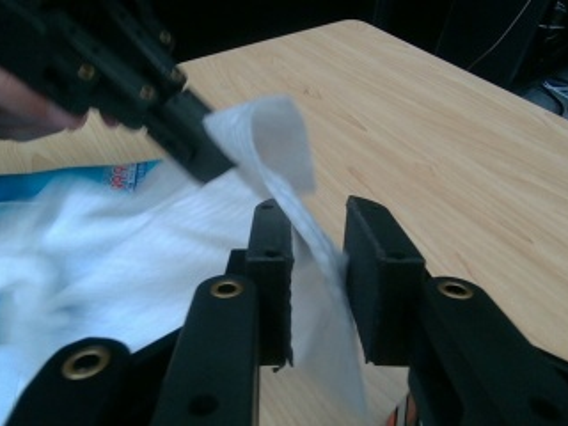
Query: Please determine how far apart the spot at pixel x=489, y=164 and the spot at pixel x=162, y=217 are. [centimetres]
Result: 29.7 cm
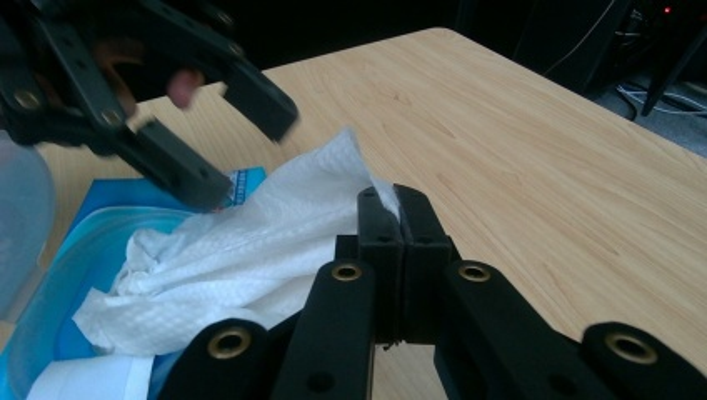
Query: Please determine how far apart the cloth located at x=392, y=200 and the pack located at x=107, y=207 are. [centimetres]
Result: 18.4 cm
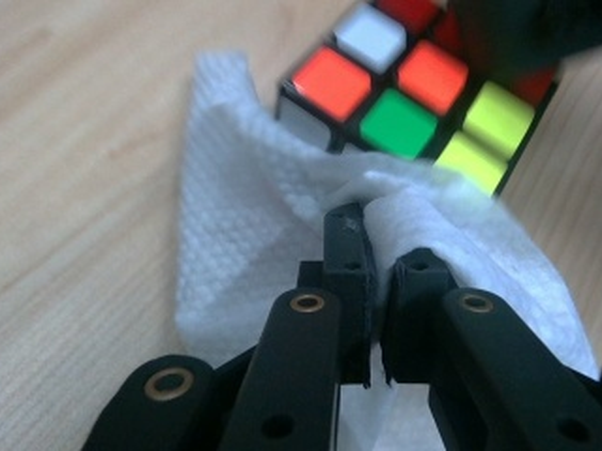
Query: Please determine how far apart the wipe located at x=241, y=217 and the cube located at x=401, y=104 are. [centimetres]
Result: 5.5 cm
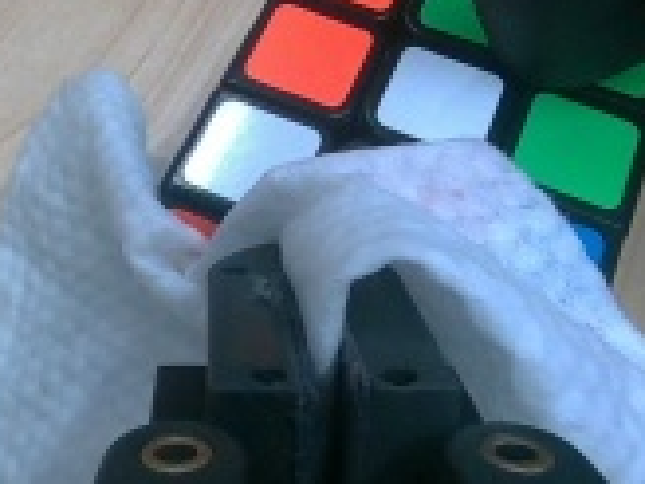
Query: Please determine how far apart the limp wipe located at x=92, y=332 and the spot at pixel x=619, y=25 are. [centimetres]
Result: 7.6 cm
